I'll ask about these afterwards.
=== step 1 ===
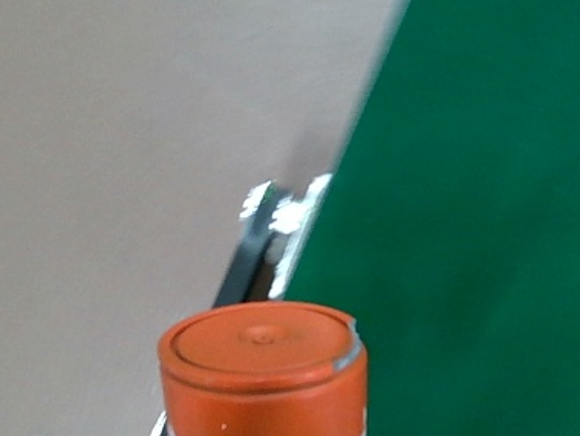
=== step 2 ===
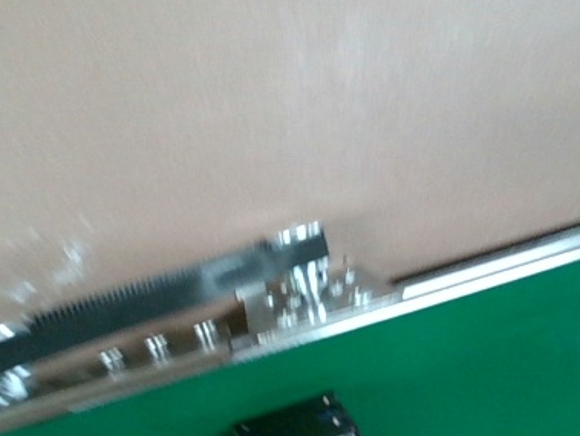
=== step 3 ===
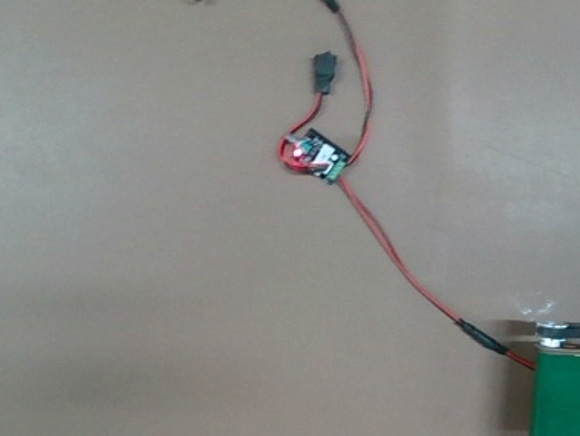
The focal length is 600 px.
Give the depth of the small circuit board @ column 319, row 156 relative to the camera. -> About 59.1 cm.
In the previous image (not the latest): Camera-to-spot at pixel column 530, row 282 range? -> It's about 18.4 cm away.
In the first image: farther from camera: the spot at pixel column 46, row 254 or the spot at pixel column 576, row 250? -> The spot at pixel column 46, row 254, it's more distant.
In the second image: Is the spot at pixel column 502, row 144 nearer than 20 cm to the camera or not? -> no
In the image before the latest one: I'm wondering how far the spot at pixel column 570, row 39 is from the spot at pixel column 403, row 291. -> Roughly 14.2 cm.
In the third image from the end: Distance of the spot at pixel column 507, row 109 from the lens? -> The depth is 19.6 cm.
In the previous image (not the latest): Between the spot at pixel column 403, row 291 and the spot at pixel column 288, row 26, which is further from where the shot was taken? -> Probably the spot at pixel column 288, row 26.
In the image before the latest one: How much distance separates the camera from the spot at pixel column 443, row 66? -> Its depth is about 24.4 cm.
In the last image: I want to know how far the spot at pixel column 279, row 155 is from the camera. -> That's 60.4 cm.
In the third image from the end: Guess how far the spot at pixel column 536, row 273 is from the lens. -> Roughly 20.0 cm.
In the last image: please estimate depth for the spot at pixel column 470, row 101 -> Close to 59.6 cm.
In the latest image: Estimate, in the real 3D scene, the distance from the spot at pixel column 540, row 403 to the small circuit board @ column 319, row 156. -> I'd say 31.6 cm.
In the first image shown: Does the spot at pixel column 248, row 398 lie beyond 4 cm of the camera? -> yes
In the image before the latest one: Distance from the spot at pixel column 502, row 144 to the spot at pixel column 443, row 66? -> approx 4.1 cm
